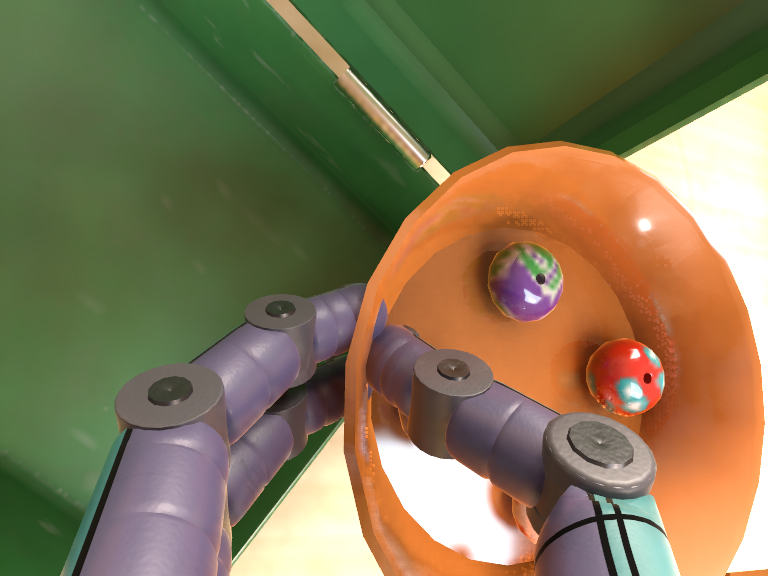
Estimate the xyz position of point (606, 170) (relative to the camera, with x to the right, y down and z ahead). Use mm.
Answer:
(46, -24, 107)

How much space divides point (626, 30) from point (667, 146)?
191 mm

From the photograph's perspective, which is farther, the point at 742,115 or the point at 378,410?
the point at 742,115

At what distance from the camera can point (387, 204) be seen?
20.9 centimetres

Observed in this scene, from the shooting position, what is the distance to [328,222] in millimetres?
218

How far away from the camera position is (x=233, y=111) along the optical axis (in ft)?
0.682

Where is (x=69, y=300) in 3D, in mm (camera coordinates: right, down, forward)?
(-108, 4, 179)

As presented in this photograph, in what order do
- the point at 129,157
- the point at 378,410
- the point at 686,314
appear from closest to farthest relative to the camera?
the point at 378,410
the point at 686,314
the point at 129,157

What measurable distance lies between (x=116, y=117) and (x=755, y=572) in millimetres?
1681

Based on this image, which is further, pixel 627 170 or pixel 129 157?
pixel 129 157

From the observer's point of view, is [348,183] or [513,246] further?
[348,183]

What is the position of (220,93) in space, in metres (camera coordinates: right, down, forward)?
(-0.065, -0.077, 0.207)

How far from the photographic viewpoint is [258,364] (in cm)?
6.8

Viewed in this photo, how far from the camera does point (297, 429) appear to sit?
0.084 meters

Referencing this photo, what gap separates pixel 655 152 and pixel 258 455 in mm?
309

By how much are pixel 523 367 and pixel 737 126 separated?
319 mm

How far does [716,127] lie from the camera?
329 millimetres

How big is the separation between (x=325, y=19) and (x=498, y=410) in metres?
0.147

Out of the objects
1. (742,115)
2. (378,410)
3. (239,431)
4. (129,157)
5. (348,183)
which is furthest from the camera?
(742,115)

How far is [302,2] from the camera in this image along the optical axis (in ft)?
0.545

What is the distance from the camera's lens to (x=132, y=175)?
191mm

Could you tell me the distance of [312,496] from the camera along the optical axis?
20.8 centimetres

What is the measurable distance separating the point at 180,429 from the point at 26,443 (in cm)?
15.5
